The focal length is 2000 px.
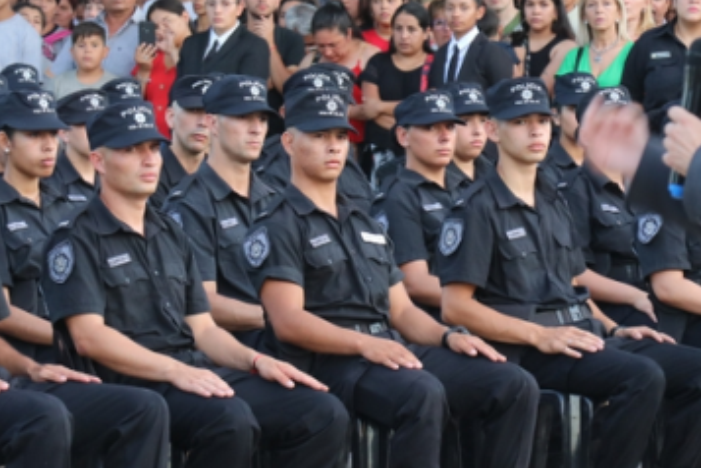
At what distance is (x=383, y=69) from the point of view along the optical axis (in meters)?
10.5

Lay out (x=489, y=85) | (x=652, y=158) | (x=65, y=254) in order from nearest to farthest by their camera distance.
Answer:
(x=652, y=158) < (x=65, y=254) < (x=489, y=85)

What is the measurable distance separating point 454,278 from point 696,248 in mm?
1421

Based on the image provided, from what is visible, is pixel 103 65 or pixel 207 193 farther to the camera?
pixel 103 65

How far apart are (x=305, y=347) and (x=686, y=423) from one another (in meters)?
1.56

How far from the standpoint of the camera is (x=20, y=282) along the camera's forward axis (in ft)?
25.2

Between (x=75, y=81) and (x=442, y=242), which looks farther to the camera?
(x=75, y=81)

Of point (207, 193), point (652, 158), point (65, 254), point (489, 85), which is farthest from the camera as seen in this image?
point (489, 85)

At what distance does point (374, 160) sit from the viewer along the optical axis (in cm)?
1057

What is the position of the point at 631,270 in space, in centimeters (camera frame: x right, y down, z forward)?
(118, 15, 845)

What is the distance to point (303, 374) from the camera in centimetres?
660

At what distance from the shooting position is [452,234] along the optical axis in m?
7.37

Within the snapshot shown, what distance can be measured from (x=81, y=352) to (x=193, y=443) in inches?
20.3

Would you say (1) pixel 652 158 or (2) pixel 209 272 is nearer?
(1) pixel 652 158

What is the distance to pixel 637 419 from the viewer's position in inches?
285

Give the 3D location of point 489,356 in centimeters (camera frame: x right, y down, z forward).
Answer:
(49, 43, 709)

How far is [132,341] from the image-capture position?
6.55 meters

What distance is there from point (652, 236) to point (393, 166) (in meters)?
1.57

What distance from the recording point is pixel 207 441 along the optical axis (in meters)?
6.26

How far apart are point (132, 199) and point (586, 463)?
6.45ft

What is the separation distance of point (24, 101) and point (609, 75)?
3.44 metres

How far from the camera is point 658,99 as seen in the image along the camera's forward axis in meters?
9.41

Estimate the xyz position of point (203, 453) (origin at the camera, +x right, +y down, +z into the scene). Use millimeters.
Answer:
(-461, 684, 6280)
